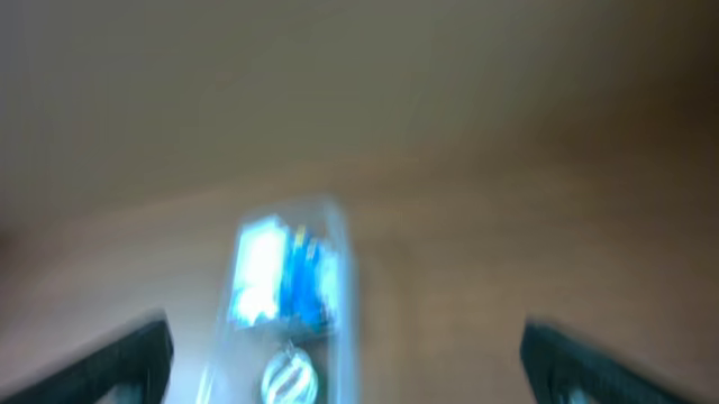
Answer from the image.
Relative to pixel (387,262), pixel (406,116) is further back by 0.119 m.
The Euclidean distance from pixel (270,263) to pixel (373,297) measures 0.140 m.
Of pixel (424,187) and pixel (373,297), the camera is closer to pixel (373,297).
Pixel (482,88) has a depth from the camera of 0.577 m.
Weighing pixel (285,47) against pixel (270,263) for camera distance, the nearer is pixel (270,263).
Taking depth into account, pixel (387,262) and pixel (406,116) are 0.259 m apart.
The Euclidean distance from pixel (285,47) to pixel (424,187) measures 0.294 m.
